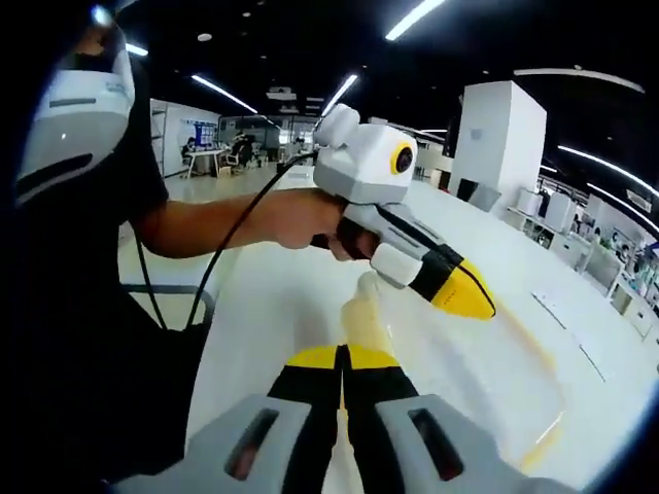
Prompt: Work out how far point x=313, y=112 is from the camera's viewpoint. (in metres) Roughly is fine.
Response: Close to 5.28 m.

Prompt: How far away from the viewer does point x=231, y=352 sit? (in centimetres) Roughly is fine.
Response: Looks like 18 cm.

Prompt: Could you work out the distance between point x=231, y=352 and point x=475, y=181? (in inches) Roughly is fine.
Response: 137 in or so.

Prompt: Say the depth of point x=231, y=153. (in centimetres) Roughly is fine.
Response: About 472 cm.

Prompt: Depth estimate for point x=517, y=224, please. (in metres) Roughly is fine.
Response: Close to 2.36 m.

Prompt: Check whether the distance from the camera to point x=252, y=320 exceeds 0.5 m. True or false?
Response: false

